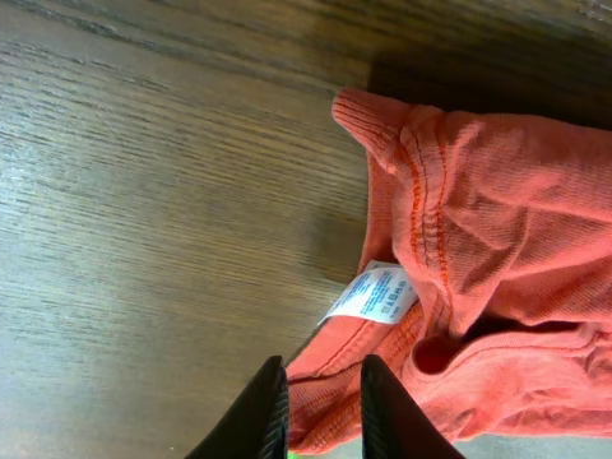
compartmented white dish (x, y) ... not visible
